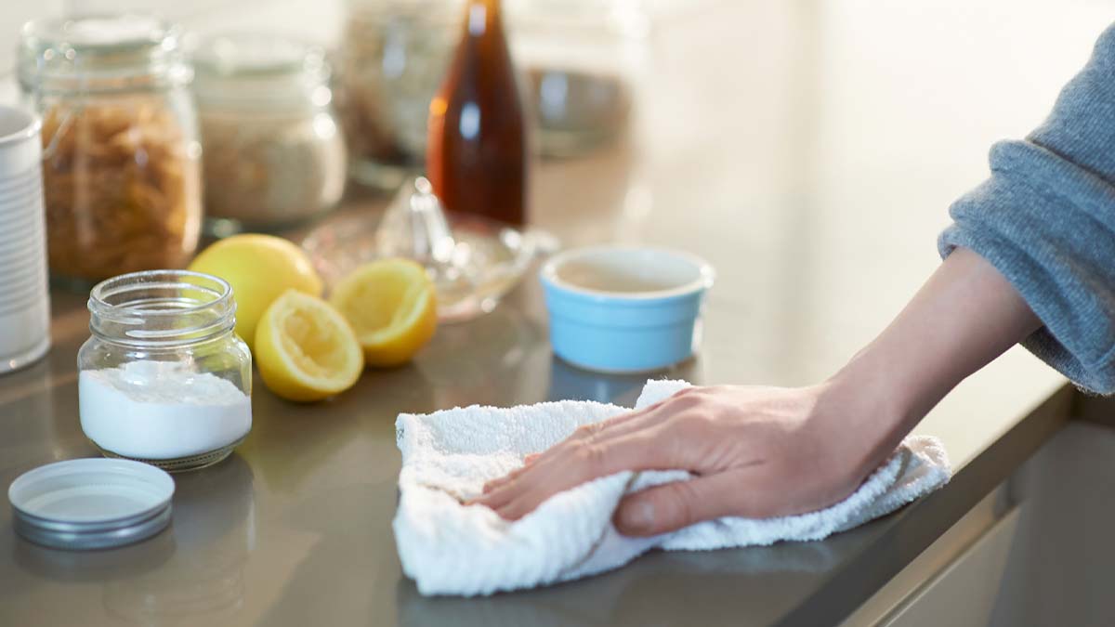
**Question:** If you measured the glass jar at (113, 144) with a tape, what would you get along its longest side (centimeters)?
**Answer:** 14.6 cm

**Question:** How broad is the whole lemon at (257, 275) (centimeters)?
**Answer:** 7.1 cm

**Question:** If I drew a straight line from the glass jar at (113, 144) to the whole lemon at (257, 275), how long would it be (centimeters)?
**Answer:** 13.5 cm

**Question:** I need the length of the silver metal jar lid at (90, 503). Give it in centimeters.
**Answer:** 7.2 cm

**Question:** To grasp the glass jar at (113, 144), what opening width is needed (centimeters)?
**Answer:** 8.8 cm

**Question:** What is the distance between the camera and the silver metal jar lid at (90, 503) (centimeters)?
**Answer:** 97.2 cm

